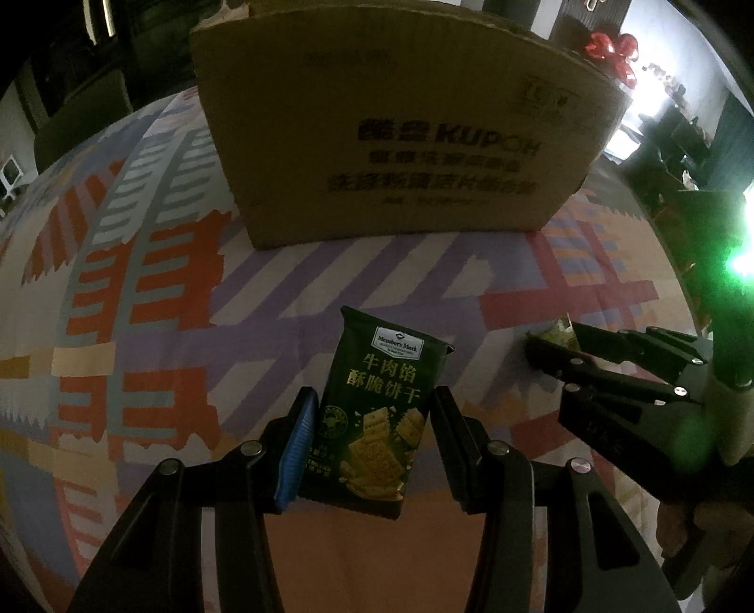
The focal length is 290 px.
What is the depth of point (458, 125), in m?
0.112
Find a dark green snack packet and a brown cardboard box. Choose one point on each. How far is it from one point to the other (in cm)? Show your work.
Dark green snack packet: pixel (386, 367), depth ≈ 11.6 cm
Brown cardboard box: pixel (354, 118), depth ≈ 10.4 cm
Gap in the image plane ≈ 10.8 cm
Depth gap = 11.6 - 10.4 = 1.2 cm
Distance = sqrt(gap in the image plane^2 + depth gap^2) = sqrt(10.8^2 + 1.2^2) = 10.9 cm
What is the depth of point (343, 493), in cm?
10.5
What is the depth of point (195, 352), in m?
0.155
